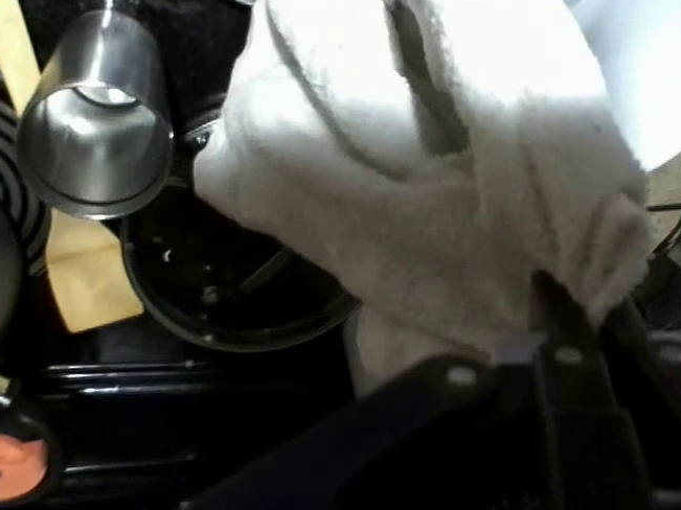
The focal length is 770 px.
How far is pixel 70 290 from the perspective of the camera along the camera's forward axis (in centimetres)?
65.1

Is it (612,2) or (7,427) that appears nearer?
(7,427)

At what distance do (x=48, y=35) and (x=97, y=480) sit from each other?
1.123 ft

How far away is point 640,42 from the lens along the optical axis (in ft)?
1.908

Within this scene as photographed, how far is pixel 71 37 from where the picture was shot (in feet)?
1.709

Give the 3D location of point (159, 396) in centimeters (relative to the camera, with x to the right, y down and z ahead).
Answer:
(-16.2, 12.9, 72.7)

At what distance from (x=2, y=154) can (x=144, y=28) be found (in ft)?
0.466

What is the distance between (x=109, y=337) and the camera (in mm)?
702

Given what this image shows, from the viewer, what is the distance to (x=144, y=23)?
58.3 cm

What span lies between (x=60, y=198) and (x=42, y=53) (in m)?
0.183

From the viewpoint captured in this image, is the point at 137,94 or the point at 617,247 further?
the point at 137,94

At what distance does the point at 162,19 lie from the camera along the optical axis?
0.584 m

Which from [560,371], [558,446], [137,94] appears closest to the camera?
[558,446]

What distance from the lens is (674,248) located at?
2.694 feet

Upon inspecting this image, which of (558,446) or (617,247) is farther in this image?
(617,247)

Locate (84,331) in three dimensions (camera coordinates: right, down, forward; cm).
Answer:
(-21.7, 6.6, 69.5)

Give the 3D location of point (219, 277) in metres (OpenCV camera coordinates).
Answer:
(-0.106, 0.020, 0.703)

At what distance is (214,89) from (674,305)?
524 mm

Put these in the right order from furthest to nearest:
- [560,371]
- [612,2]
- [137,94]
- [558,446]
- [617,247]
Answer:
[612,2], [137,94], [617,247], [560,371], [558,446]

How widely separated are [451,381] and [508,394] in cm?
1.2

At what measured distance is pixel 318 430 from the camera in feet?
0.355

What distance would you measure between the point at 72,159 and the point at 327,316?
32.0 centimetres

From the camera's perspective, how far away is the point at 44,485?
563mm
